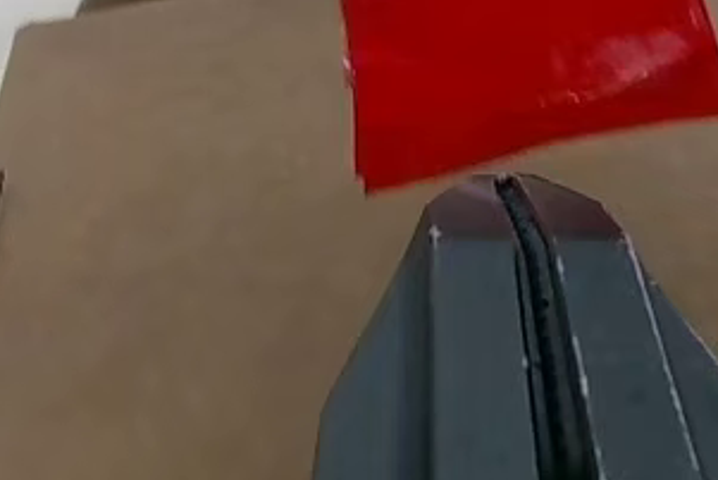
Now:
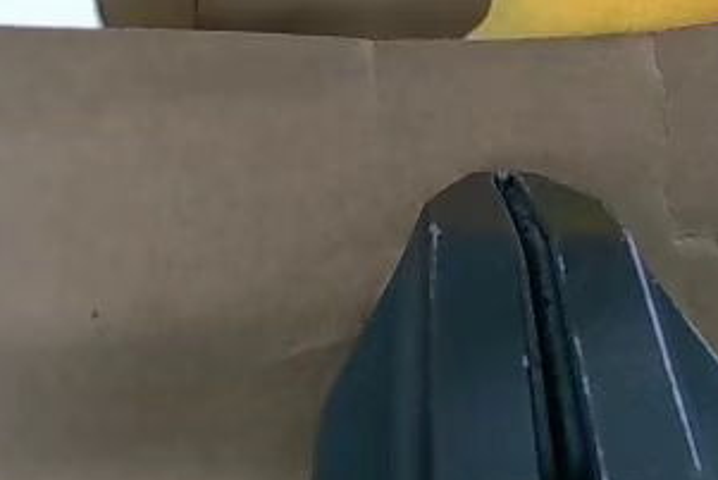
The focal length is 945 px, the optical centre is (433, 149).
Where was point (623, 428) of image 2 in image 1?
on the gripper
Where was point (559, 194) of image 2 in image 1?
on the gripper
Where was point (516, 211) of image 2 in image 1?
on the gripper
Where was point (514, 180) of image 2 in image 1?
on the gripper
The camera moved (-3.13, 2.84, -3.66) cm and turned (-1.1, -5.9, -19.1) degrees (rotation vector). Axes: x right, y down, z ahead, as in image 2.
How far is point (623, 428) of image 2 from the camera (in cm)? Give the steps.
Same point in image 1: it moves with the camera, so can't triangulate
Depth ≈ 6.1 cm
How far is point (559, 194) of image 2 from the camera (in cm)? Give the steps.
Same point in image 1: it moves with the camera, so can't triangulate
Depth ≈ 8.8 cm
